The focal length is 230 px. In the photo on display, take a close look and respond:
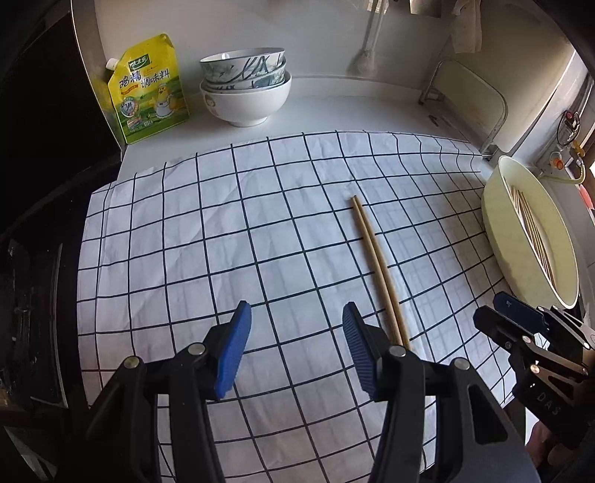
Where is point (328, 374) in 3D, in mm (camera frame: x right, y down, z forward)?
(28, 108, 173)

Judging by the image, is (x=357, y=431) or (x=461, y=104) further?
(x=461, y=104)

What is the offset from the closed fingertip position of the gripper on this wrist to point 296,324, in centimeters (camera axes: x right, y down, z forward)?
(0.0, 3.1, 6.1)

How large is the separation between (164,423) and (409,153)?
1.506 ft

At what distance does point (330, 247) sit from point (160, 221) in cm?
19.0

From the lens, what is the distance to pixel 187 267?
20.6 centimetres

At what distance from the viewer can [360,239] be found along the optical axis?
235 mm

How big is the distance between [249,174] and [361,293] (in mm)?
183

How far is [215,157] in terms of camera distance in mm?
256

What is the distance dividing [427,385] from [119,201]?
340mm

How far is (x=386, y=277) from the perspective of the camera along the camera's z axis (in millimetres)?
212

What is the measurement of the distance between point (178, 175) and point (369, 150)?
25.9 cm

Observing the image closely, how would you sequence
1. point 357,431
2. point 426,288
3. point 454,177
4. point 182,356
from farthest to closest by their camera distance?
point 454,177 → point 426,288 → point 357,431 → point 182,356

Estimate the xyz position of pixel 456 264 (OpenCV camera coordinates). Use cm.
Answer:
(19.9, 2.0, 23.4)

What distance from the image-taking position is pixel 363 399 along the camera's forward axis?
0.536 ft

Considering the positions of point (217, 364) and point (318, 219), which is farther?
point (318, 219)

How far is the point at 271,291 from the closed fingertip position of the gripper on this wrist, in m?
0.08

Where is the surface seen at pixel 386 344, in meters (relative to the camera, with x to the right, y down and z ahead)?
(0.036, 0.038, 0.079)

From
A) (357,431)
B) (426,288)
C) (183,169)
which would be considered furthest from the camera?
(183,169)

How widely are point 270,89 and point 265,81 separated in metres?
0.01

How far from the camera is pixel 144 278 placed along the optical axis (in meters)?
0.20

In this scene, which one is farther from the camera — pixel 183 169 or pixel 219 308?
pixel 183 169

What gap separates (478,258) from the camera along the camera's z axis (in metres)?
0.24

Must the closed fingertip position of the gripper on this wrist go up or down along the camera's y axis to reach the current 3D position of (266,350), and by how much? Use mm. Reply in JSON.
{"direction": "down", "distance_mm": 51}

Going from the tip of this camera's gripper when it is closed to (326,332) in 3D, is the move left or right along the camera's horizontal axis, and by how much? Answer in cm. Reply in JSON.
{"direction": "right", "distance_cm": 2.6}

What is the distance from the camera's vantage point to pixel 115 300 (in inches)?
7.02

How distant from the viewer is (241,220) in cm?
23.4
